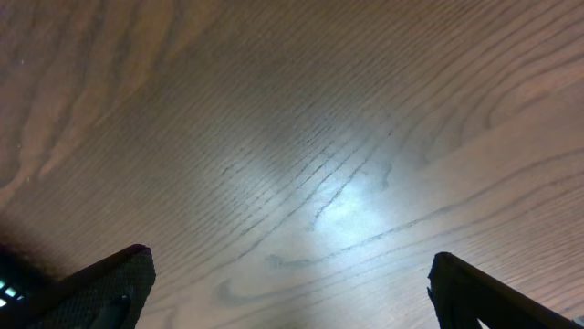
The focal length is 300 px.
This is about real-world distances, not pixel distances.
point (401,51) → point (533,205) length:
18.2 cm
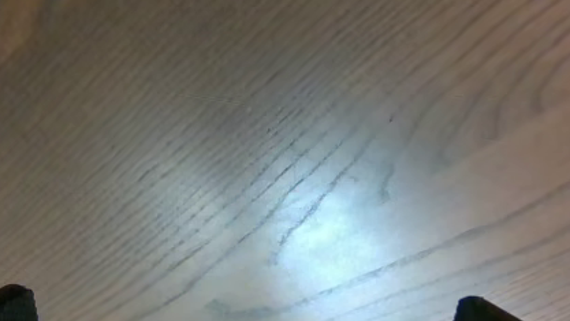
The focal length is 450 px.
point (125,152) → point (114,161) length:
0.9 cm
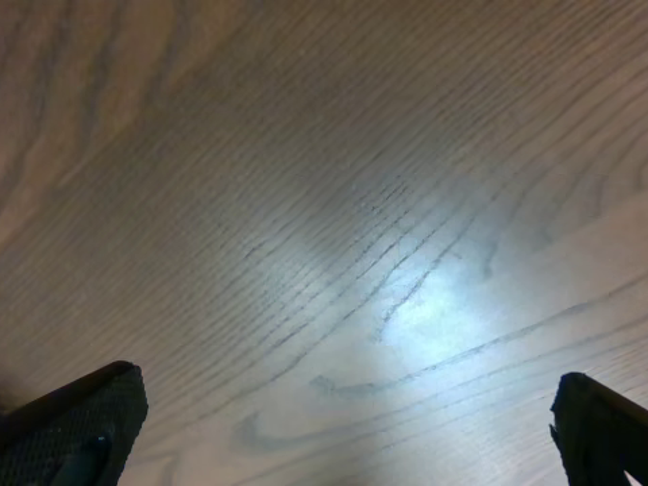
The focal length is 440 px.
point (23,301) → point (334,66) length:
22.4 cm
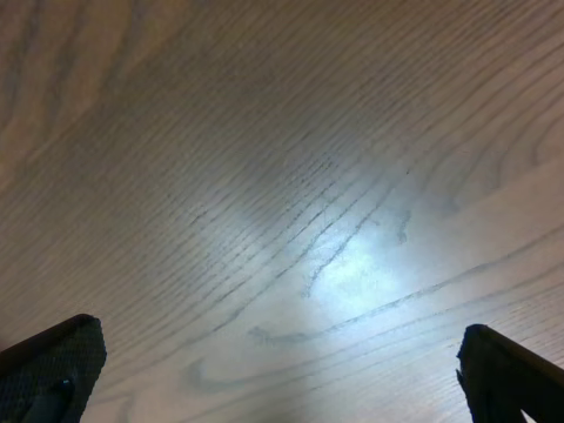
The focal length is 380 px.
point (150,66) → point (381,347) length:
24.6 cm
